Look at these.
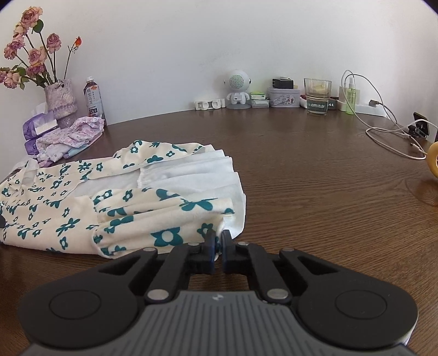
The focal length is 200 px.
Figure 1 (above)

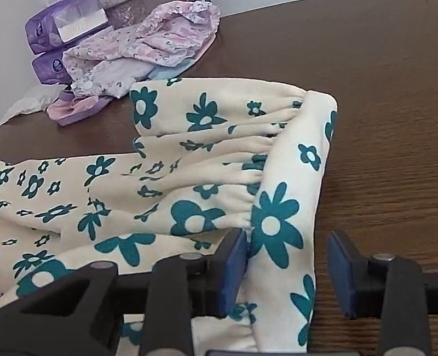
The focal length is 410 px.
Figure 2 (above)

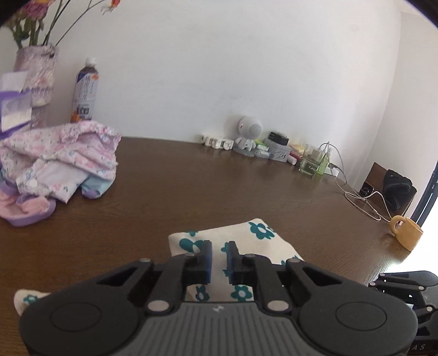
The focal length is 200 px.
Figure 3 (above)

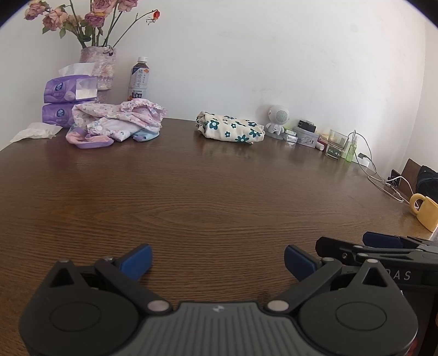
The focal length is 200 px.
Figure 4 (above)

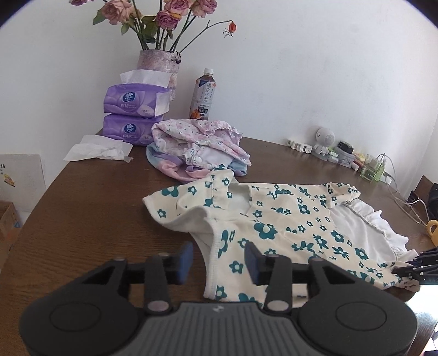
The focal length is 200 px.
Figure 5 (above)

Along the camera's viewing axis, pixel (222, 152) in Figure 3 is 63.4cm out.
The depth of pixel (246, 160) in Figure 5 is 45.3cm.
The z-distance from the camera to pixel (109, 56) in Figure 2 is 55.4cm.
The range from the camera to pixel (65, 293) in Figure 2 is 8.7cm.
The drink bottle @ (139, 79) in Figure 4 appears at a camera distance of 53.3cm.
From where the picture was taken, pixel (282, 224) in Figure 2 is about 15.2cm away.
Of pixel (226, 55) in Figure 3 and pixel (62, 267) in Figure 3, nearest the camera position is pixel (62, 267) in Figure 3.
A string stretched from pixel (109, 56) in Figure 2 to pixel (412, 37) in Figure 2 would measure 40.3cm.
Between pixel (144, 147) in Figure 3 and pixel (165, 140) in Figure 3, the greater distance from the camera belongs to pixel (165, 140) in Figure 3.
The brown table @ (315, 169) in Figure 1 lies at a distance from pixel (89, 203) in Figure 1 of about 29.4cm.
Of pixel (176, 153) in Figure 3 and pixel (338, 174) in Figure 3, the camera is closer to pixel (176, 153) in Figure 3.
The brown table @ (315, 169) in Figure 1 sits 26.4cm from the camera.
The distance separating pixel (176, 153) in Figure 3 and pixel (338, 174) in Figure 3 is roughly 92.0cm.
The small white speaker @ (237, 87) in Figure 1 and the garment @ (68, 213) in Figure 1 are 59.3cm apart.
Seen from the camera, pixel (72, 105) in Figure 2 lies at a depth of 52.0cm.
